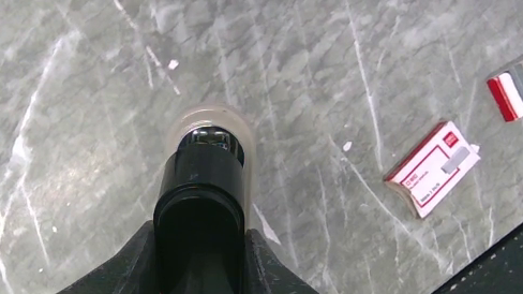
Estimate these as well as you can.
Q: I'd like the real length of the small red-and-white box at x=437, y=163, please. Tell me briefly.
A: I'd guess 2.6 inches.
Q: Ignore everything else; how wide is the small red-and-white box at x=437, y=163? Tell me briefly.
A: 1.6 inches
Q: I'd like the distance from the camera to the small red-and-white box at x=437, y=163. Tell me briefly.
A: Depth: 12.4 inches.
